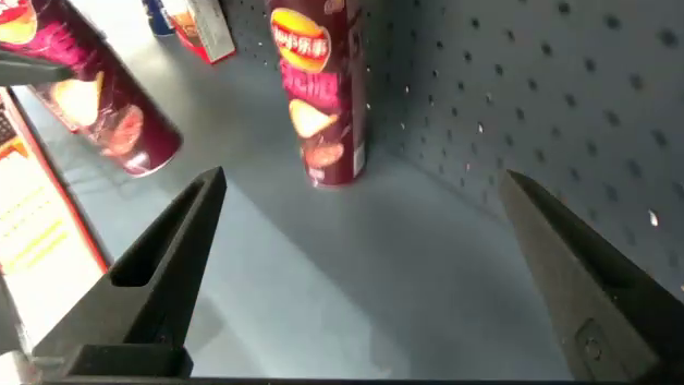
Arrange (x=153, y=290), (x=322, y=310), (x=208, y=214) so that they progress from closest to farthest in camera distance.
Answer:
(x=153, y=290)
(x=208, y=214)
(x=322, y=310)

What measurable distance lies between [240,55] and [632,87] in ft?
1.576

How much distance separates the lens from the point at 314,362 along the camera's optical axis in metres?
0.285

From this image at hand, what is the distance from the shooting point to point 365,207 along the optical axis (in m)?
0.360

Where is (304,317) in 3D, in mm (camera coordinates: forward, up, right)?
(305, -108, -32)

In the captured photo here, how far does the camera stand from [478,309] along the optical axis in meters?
0.292

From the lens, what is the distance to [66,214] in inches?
15.30

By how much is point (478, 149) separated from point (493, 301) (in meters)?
0.128

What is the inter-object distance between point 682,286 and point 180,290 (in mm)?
321

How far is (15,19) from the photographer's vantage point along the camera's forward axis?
222 mm

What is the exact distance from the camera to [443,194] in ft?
1.179

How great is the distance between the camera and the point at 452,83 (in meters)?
0.282

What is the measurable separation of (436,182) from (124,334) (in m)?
0.336

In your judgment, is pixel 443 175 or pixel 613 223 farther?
pixel 443 175

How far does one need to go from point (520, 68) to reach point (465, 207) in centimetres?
14.9

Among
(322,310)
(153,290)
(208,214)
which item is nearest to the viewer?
(153,290)

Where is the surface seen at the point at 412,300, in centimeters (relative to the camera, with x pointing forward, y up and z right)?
(30.3, -9.2, 6.0)

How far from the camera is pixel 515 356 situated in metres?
0.270

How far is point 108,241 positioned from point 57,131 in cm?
23.1

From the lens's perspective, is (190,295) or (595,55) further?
(595,55)

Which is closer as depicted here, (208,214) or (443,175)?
(208,214)

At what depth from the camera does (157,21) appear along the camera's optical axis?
0.561 m

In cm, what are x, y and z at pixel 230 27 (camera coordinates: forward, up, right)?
(50.5, 23.6, -16.0)
